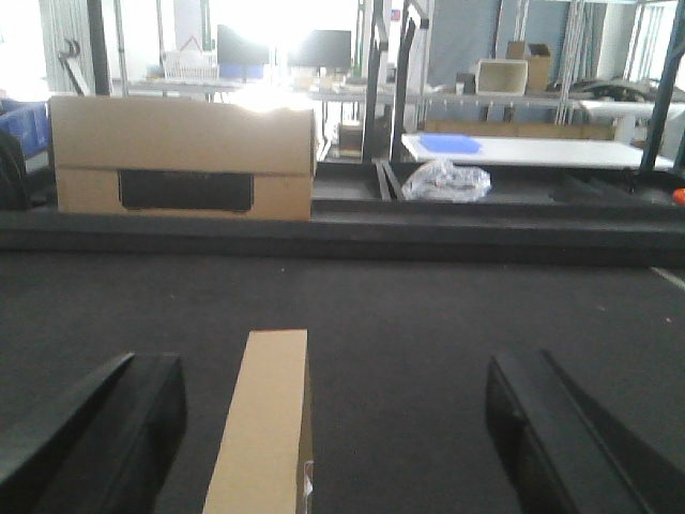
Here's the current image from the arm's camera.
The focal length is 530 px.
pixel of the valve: valve not found
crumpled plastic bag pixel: (448, 180)
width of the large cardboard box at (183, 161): 0.22 m
